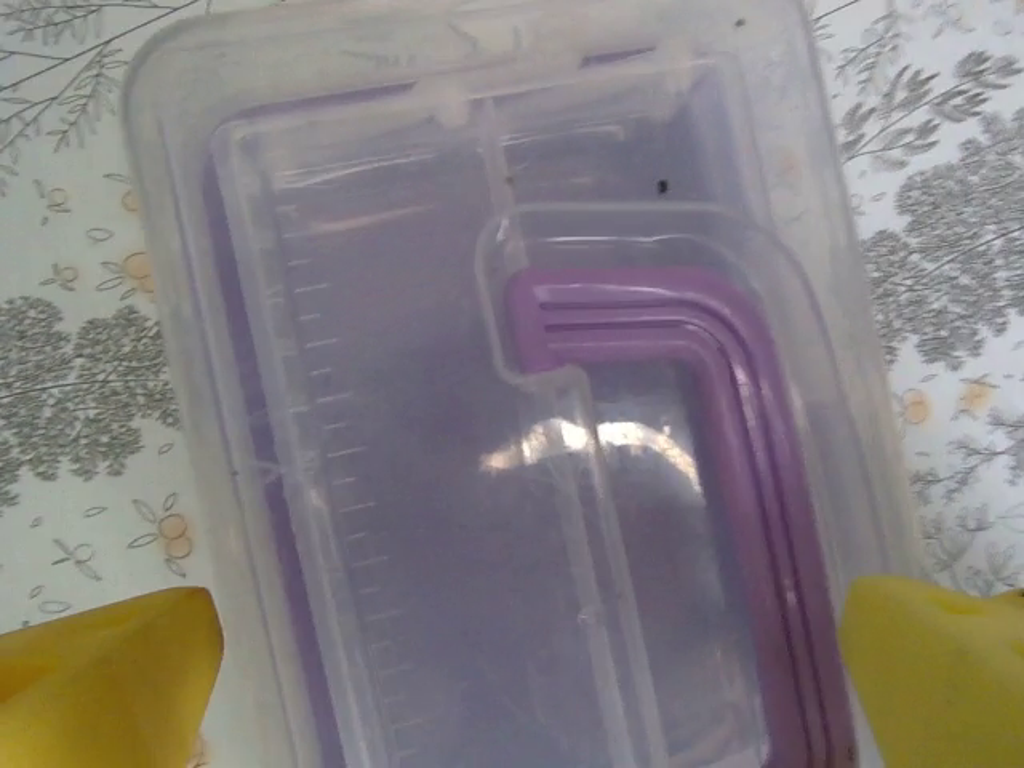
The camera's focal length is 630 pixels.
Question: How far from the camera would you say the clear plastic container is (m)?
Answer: 0.243

